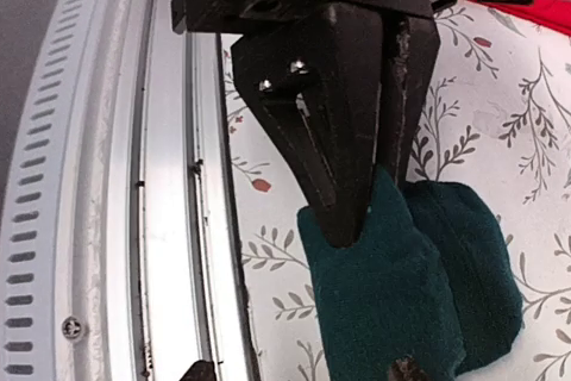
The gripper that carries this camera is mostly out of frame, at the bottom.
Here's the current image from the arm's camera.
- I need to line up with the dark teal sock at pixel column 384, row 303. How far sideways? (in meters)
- 0.026 meters to the right
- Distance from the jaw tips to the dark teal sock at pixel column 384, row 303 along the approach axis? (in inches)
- 1.1 inches
